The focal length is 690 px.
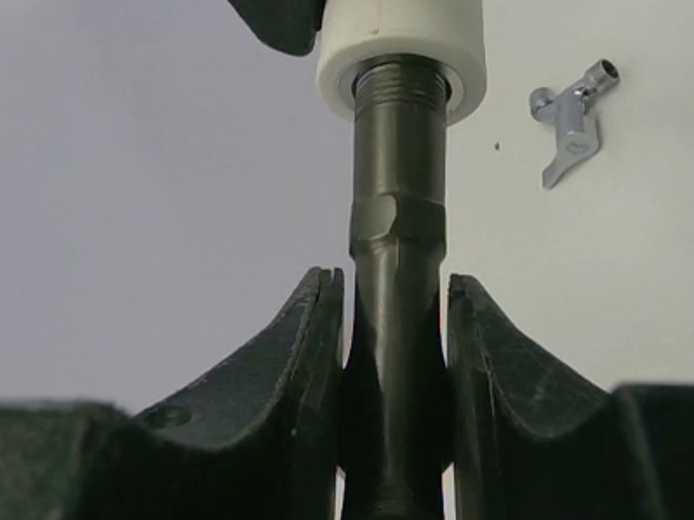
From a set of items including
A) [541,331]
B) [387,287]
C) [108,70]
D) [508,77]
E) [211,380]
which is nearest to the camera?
[211,380]

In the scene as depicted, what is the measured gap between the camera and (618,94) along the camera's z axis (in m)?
0.454

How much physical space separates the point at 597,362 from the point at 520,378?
36.0cm

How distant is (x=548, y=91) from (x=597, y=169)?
0.295 ft

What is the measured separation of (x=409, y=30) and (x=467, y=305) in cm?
5.7

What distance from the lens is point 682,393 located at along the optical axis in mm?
35

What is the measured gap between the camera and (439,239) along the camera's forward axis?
0.131 metres

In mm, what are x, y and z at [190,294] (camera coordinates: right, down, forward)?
(-157, 34, 713)

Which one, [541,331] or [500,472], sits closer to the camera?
[500,472]

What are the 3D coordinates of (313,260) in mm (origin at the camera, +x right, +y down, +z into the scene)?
(-34, -1, 749)

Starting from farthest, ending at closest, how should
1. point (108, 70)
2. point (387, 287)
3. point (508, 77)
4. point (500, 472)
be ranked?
point (108, 70), point (508, 77), point (387, 287), point (500, 472)

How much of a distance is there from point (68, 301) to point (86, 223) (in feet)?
0.250

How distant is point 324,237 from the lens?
0.748m

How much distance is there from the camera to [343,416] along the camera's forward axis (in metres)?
0.117

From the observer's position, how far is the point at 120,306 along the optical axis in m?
0.694

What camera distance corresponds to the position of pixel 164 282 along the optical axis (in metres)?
0.703

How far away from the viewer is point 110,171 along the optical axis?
0.667 meters

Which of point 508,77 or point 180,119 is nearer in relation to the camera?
point 508,77

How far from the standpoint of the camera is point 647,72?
431 millimetres

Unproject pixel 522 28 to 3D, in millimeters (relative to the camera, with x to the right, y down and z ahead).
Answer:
(160, -211, 595)

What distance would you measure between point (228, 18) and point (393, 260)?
611mm

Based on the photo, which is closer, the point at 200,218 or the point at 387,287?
the point at 387,287

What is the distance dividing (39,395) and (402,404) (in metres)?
0.655
